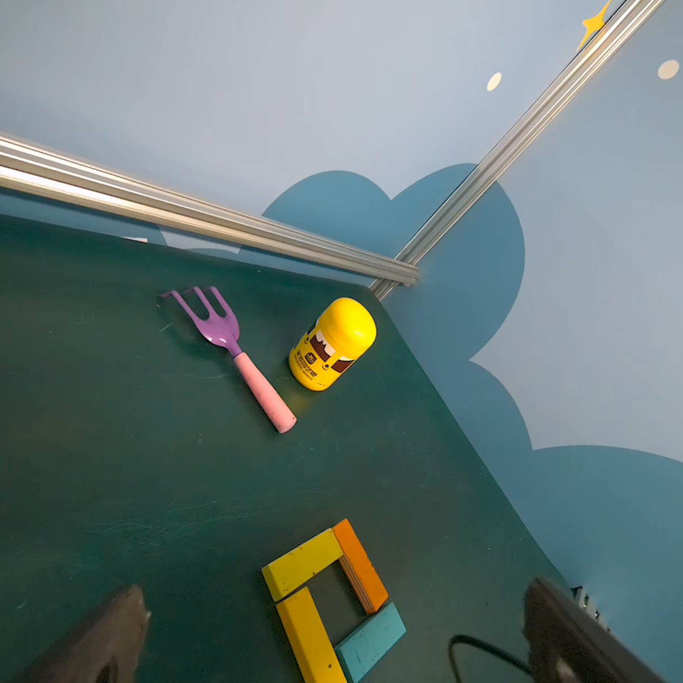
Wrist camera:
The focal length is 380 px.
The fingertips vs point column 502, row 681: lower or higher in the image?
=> higher
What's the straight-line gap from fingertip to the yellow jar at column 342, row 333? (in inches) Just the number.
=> 14.5
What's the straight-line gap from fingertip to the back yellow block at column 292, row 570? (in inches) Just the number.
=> 10.9
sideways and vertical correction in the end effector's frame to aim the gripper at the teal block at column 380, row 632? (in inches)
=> 1.7 to the right and 11.5 down
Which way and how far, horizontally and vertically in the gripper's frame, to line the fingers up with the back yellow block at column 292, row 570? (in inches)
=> 1.5 to the left and 8.7 down
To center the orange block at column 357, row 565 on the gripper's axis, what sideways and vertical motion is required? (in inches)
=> 0.9 to the right and 10.2 down
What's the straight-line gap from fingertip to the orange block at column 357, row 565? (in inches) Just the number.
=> 12.9
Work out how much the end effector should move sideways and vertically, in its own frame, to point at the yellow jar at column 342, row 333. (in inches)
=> 0.4 to the right and 3.4 down
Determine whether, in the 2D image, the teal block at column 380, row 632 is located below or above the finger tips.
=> below
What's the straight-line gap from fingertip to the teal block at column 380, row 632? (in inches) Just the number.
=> 13.1
